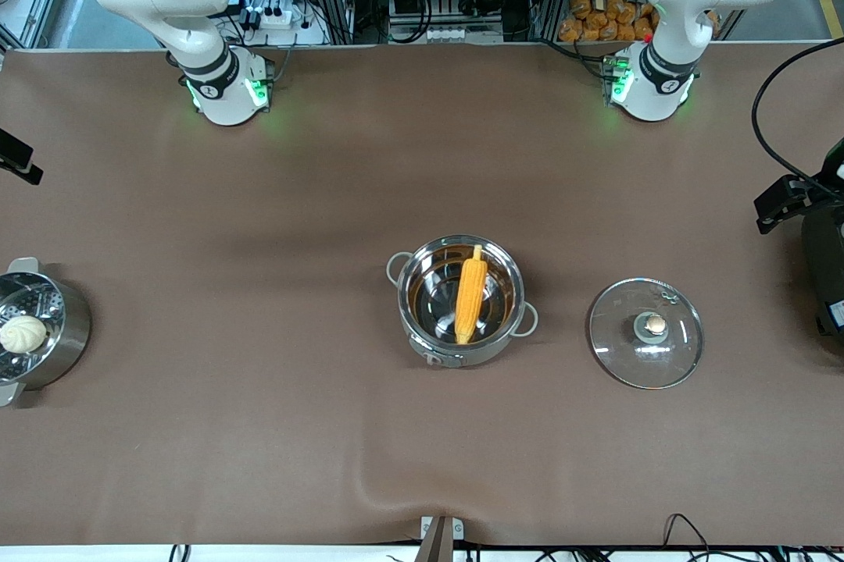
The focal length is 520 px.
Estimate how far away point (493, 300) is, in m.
1.056
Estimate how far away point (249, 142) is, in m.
1.260
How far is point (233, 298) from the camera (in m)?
1.122
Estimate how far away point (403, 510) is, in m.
0.949
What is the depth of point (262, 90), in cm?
129.5
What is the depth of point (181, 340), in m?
1.091
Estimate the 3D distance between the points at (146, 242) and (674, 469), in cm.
121.4
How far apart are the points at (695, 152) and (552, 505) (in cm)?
86.8
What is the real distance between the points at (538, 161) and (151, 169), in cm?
92.4
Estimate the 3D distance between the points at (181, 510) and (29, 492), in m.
0.303
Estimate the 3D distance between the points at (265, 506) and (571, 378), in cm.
64.4
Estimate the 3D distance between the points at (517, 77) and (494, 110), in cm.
12.0
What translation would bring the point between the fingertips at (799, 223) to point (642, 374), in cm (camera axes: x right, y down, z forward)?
-3.4, 26.0, 40.1
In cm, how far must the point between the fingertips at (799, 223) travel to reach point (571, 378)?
51.6
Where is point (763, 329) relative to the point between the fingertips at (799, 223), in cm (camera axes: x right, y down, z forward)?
23.0, 17.2, 43.3
